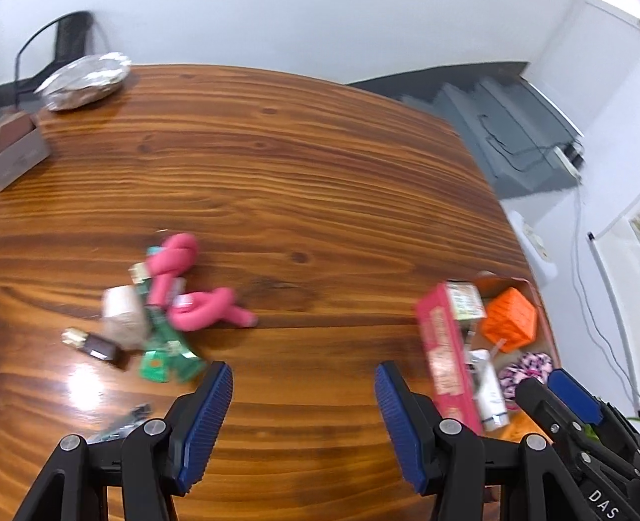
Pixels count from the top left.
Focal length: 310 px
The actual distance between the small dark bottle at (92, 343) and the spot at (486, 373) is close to 405 millimetres.
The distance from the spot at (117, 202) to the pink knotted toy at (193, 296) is 190 millimetres.
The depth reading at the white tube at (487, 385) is 285 millimetres.
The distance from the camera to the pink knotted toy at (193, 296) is 228 millimetres.
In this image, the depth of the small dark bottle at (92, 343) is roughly 199 millimetres.
